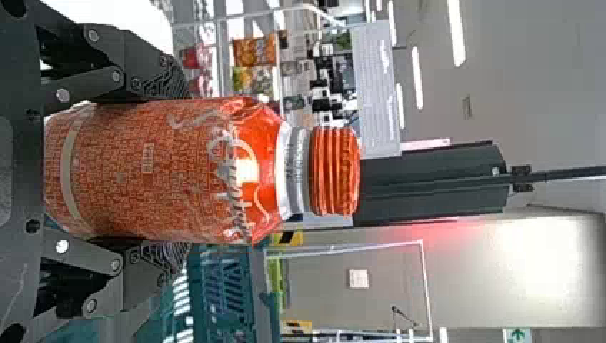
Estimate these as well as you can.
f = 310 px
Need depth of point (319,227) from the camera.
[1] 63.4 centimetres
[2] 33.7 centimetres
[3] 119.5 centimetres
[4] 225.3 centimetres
[4]
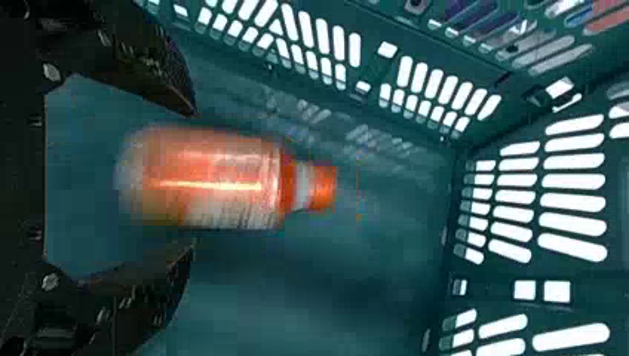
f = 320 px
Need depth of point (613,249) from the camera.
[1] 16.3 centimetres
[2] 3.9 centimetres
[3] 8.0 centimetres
[1]
